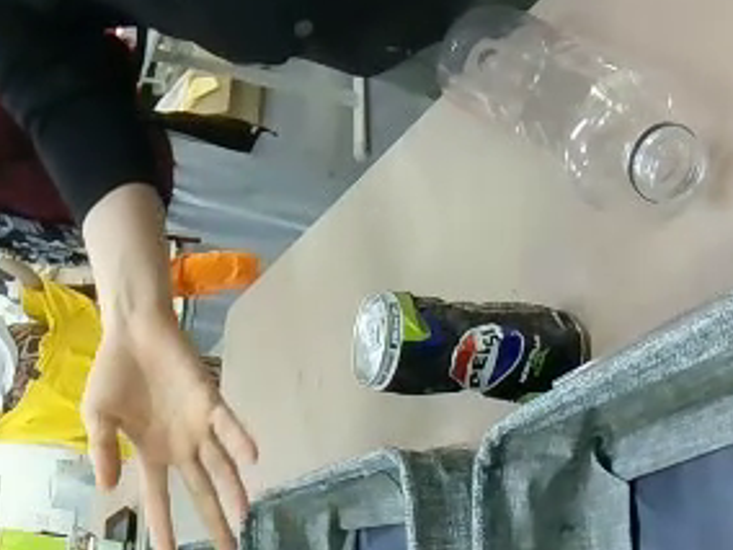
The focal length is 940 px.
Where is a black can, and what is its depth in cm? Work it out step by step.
Location: (507, 352)
Endpoints: (467, 387), (473, 305)
Size in the image = √((473 - 467)² + (387 - 305)²) = 82 px
True size ≈ 4.7 cm
Distance from the camera = focal length · true size / size in the image = 940 · 4.7 / 82 = 53.9 cm
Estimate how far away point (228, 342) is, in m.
1.285
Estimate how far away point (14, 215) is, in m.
2.125
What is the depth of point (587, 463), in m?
0.487
